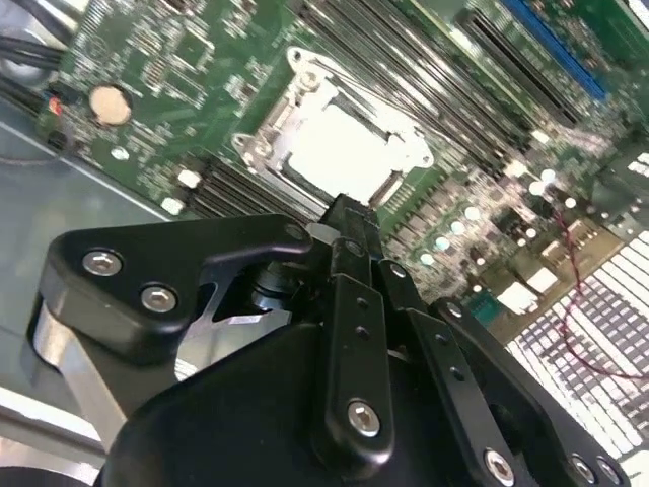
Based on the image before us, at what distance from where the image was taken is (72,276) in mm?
67

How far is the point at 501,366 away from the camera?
0.104 meters

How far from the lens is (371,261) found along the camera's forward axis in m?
0.133

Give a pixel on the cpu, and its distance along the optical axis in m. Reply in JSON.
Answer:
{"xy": [345, 151], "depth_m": 0.229}

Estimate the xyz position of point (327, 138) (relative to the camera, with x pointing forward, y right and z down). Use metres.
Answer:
(0.225, 0.002, -0.057)

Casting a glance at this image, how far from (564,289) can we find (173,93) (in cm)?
26.1

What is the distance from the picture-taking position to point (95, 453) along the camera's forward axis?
12.7 centimetres

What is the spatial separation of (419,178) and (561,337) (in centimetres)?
12.7

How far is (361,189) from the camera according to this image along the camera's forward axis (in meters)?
0.243

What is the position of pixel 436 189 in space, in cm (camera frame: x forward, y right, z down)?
(24.8, 7.0, -3.2)

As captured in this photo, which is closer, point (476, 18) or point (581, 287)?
point (476, 18)

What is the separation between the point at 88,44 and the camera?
0.205 metres

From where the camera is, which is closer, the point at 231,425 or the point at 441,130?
the point at 231,425

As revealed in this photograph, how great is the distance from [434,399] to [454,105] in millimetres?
190

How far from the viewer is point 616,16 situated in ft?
0.496

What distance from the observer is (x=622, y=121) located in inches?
9.33

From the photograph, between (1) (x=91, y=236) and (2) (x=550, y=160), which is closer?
(1) (x=91, y=236)

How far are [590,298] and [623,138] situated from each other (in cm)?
10.2
